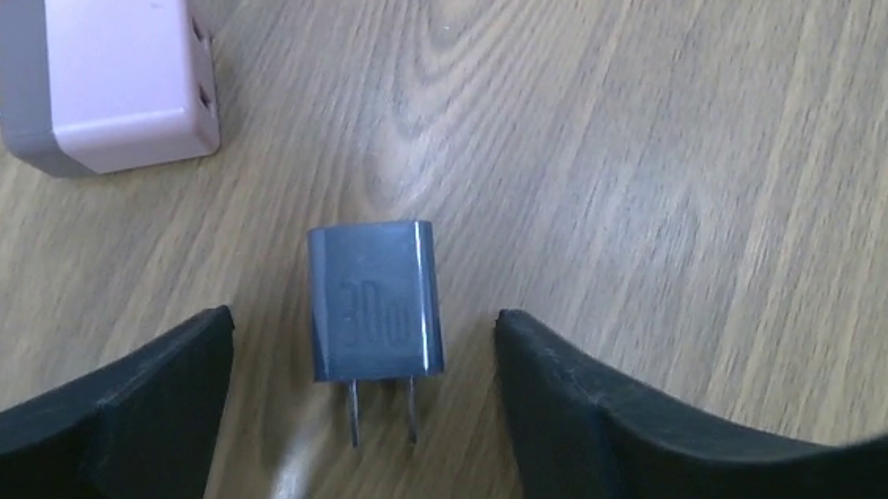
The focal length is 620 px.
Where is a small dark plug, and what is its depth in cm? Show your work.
Pixel: (373, 299)
Edge pixels: (314, 338), (439, 328)
Apparent size = √((439 − 314)² + (338 − 328)²) = 125 px
Actual size ≈ 2.6 cm
Depth = focal length × actual size / apparent size = 620 × 2.6 / 125 = 12.9 cm
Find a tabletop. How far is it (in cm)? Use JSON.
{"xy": [669, 57], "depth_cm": 16.6}
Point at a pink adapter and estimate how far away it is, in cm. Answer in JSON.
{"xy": [115, 71], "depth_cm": 13.9}
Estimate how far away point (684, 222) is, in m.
0.159
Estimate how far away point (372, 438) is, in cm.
15.2
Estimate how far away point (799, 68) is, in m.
0.165
